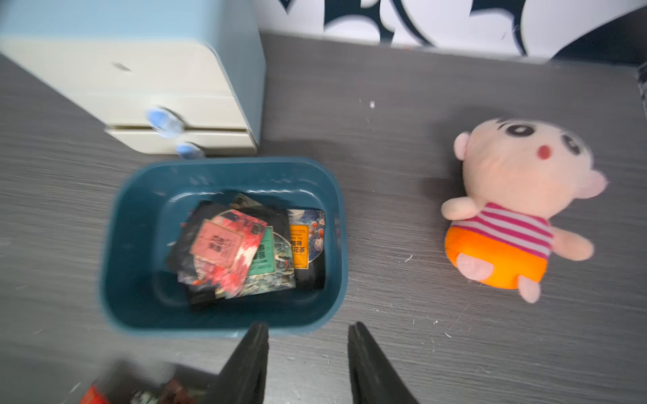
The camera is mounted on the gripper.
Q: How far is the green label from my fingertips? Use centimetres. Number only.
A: 16.4
